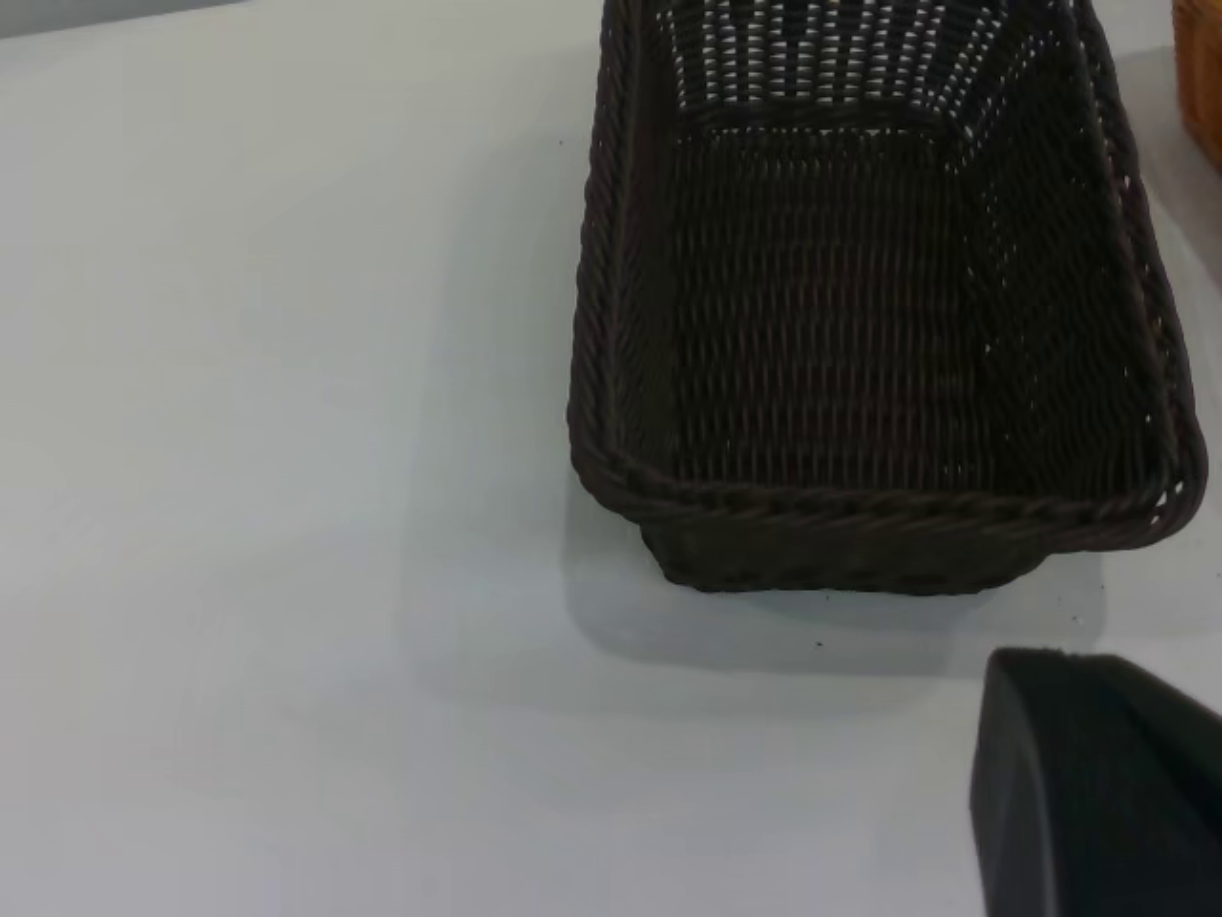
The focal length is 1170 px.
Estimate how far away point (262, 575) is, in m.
0.473
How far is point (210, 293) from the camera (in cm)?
55.3
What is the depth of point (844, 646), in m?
0.450
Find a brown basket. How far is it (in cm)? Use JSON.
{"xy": [881, 358], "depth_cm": 50.6}
